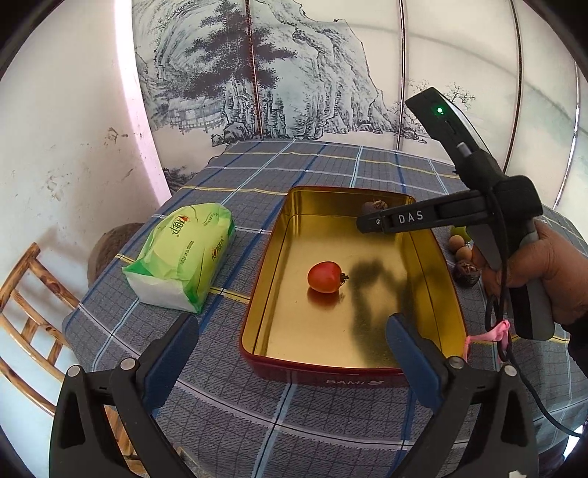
If this photo were mirrored horizontally, would the tomato located at (325, 278) appear to the left or right of the green tissue pack?
A. left
B. right
=> A
Which side of the green tissue pack do I nudge, right or left, so it ends up farther from the middle of the image?
A. left
B. right
=> B
If this photo were rotated 180 degrees, would the gold tin tray located at (397, 273) end up left of centre?
A. no
B. yes
=> B
